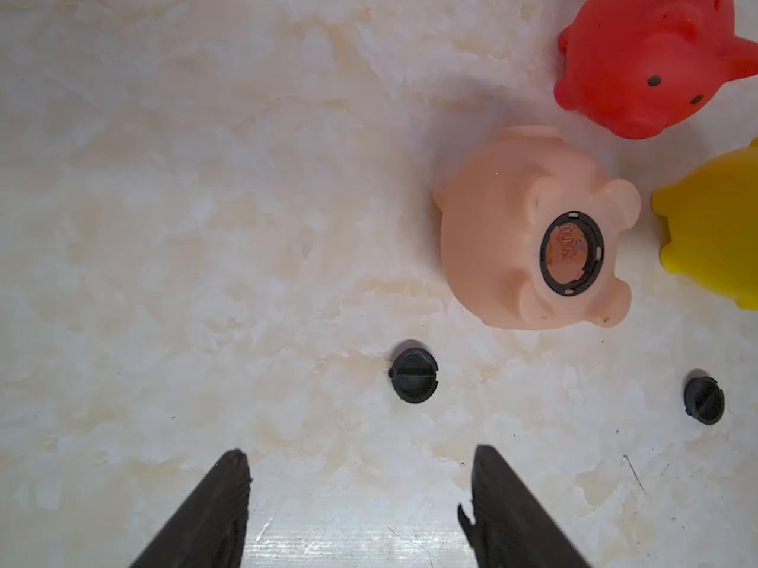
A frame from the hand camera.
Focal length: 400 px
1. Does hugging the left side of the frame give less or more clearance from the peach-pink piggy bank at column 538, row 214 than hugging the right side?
more
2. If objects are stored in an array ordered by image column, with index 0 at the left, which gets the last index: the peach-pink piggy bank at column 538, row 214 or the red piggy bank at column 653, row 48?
the red piggy bank
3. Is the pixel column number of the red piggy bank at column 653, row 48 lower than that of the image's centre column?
no
